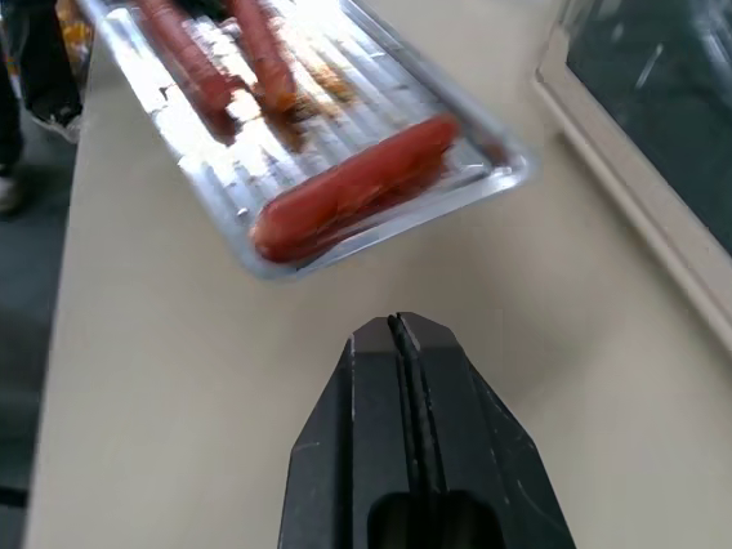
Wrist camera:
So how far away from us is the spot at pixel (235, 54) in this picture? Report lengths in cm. 27.0
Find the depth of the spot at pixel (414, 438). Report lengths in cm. 6.4
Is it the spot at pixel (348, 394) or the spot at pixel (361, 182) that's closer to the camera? spot at pixel (348, 394)
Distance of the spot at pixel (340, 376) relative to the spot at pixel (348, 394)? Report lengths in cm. 0.5
